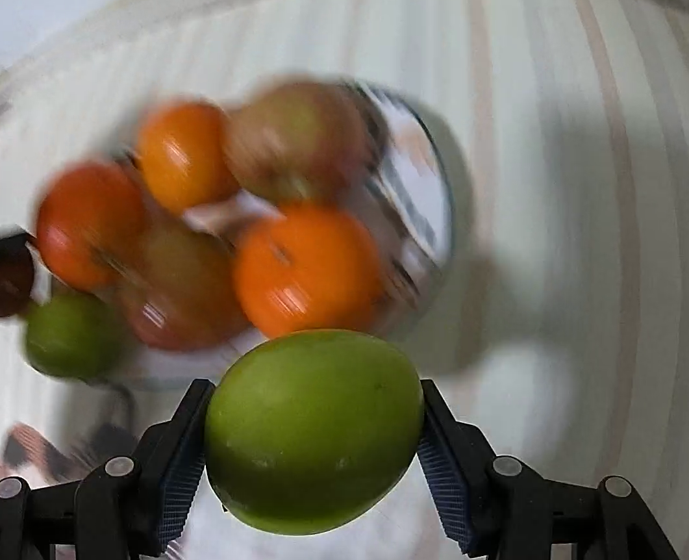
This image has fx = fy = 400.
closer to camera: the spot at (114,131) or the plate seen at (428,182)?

The plate seen at (428,182)

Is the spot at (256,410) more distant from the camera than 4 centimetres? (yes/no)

Yes

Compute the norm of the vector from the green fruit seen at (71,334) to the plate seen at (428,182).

About 19.3 centimetres

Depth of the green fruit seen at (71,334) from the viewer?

About 17.2 centimetres

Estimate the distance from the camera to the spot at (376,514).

About 16.8 centimetres

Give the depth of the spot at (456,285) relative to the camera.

About 18.1 centimetres

